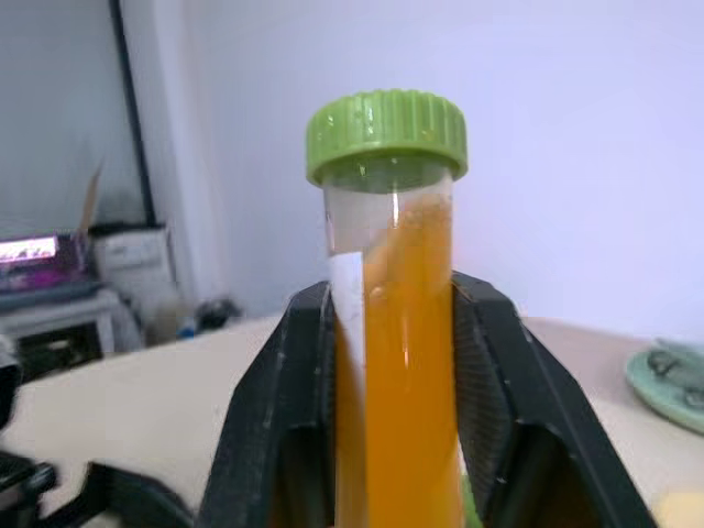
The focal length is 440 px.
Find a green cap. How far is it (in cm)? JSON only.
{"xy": [380, 121], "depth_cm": 7.1}
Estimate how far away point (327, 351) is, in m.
0.069
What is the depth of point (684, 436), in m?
0.367
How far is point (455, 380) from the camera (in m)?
0.082
